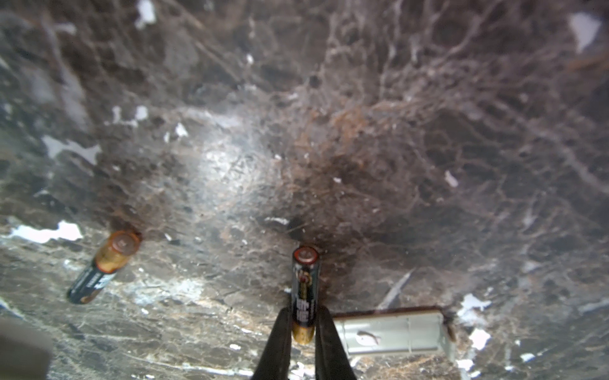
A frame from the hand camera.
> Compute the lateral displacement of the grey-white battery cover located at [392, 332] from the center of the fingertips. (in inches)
1.7 inches to the right
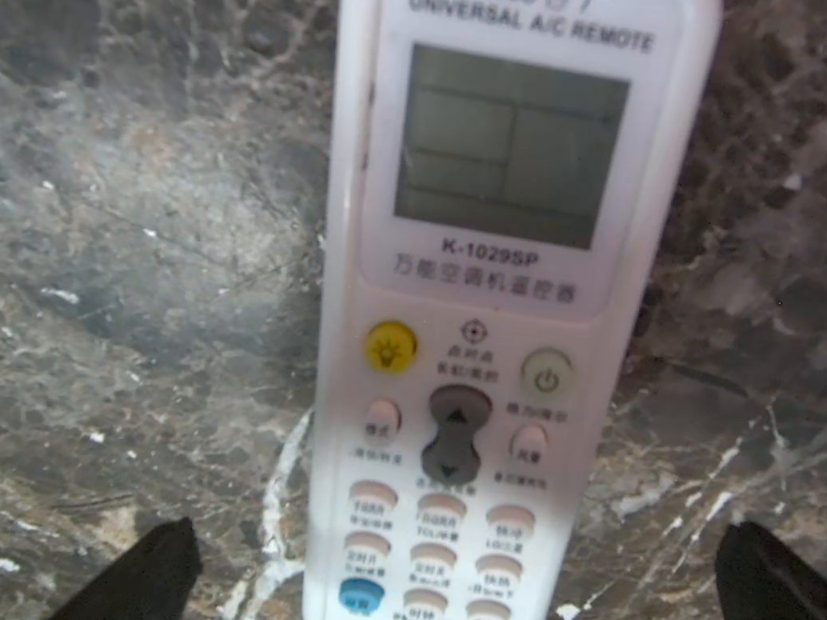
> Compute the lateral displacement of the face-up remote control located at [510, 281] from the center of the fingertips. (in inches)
0.4 inches to the right
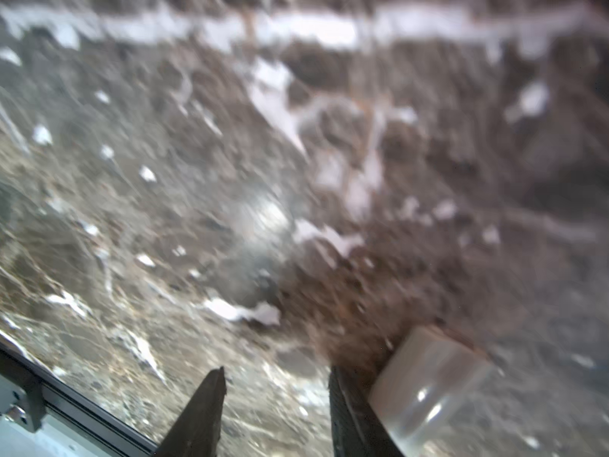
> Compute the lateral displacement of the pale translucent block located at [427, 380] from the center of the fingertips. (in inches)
1.8 inches to the right
